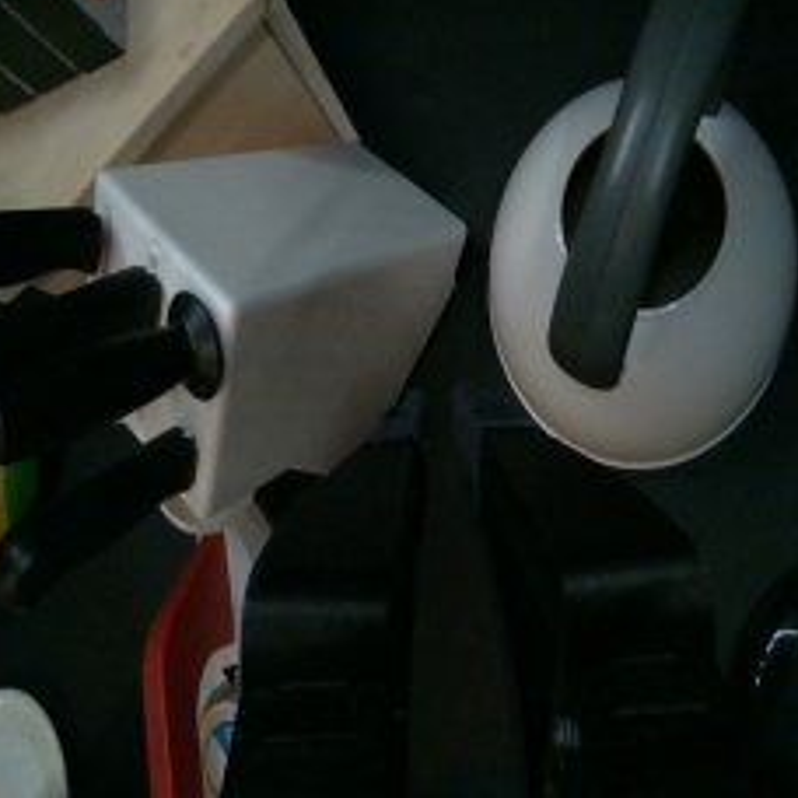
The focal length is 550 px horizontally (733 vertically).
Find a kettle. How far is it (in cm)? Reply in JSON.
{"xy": [649, 253], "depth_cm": 14.5}
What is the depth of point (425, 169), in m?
0.293
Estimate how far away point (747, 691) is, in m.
0.212
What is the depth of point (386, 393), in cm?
26.0
